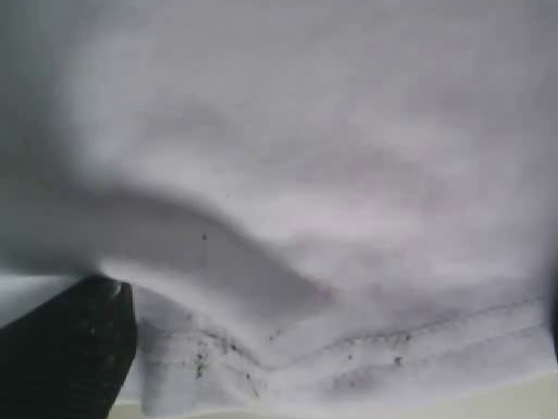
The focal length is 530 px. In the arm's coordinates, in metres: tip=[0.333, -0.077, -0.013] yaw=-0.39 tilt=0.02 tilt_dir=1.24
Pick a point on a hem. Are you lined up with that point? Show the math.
Hem: pixel (380, 356)
Where the gripper would land: (344, 292)
Error right in the picture ~ 0.009 m
Error up in the picture ~ -0.016 m
Picture right, in the arm's axes = (cos(yaw), sin(yaw)) = (cos(-0.39), sin(-0.39)) = (0.925, -0.380)
Picture up, in the arm's axes = (-sin(yaw), cos(yaw)) = (0.380, 0.925)
Move = error right * picture right + error up * picture up = 0.009 * (0.925, -0.380) + (-0.016) * (0.380, 0.925) = (0.002, -0.018) m
New position = tip + move = (0.333, -0.077) + (0.002, -0.018) = (0.335, -0.095) m
Length of the move = sqrt(0.002**2 + (-0.018)**2) = 0.018 m
Lined up (within 0.02 m)? 0.018 < 0.02, so yes
